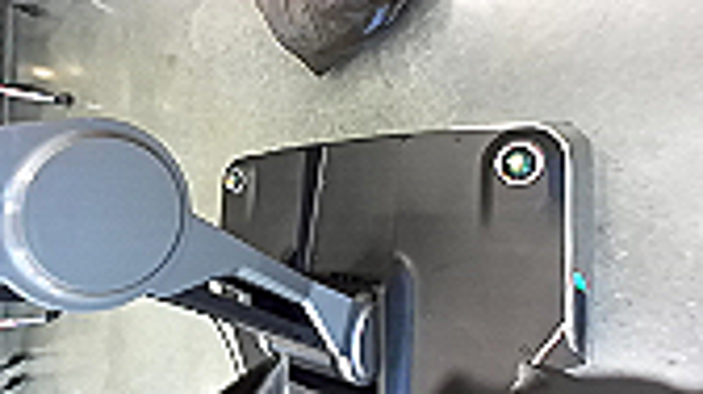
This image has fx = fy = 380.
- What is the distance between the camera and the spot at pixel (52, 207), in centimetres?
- 24.0 cm
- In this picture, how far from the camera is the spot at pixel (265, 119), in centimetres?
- 110.0 cm
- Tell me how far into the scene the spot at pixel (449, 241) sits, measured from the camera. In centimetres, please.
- 51.3 cm
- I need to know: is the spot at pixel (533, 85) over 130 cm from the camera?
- No
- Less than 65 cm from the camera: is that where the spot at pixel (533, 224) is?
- Yes
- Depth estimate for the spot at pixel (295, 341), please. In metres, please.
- 0.505 m
